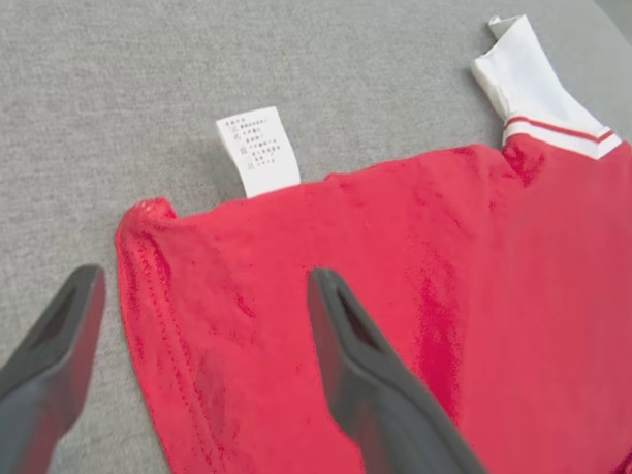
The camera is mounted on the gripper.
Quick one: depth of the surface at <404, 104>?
0.299 m.

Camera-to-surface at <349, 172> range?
0.250 m.

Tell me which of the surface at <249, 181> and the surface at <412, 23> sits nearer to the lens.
The surface at <249, 181>.

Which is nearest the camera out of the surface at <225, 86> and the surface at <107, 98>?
The surface at <107, 98>.

